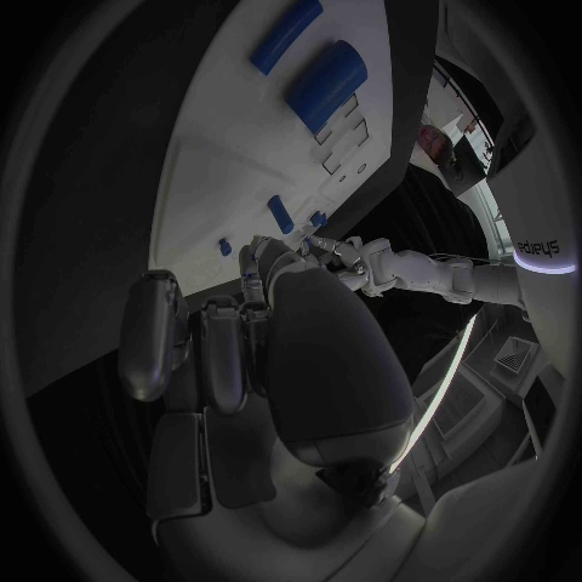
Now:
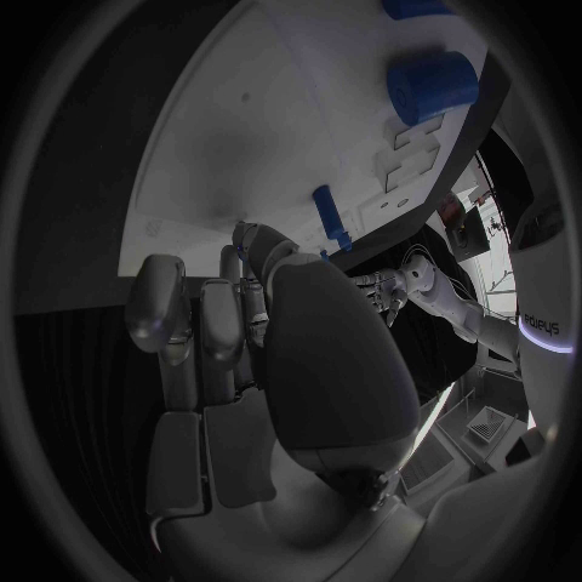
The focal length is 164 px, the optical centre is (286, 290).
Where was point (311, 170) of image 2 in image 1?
[259, 192]
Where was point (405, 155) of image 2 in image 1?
[333, 142]
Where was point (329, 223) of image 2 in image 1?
[282, 222]
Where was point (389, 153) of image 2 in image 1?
[318, 147]
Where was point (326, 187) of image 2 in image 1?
[276, 196]
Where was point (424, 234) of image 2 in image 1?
[417, 177]
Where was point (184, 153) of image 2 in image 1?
[177, 224]
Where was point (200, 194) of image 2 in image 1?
[193, 239]
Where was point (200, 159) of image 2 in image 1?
[187, 223]
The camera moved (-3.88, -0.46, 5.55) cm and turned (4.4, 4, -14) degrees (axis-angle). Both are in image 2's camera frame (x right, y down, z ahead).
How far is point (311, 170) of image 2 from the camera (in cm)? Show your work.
Same point in image 1: (259, 192)
Lens distortion: too large to triangulate
Depth ≈ 10.8 cm
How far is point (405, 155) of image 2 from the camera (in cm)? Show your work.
Same point in image 1: (333, 142)
Lens distortion: too large to triangulate
Depth ≈ 10.7 cm
